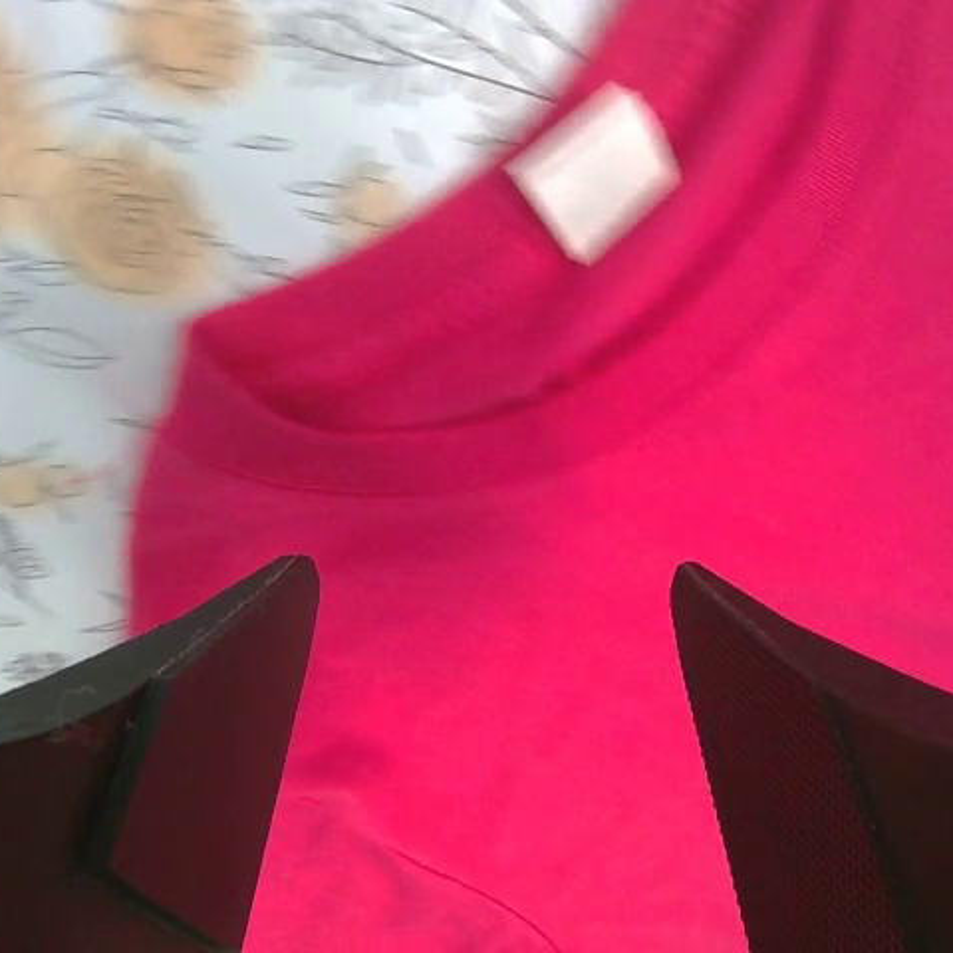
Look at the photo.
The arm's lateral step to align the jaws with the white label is 0.9 inches to the right.
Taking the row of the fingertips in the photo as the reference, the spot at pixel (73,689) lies below it.
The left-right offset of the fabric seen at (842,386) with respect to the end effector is 3.4 inches to the right.
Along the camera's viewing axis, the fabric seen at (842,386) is 7.5 inches out.
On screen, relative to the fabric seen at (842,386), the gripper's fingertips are lower.
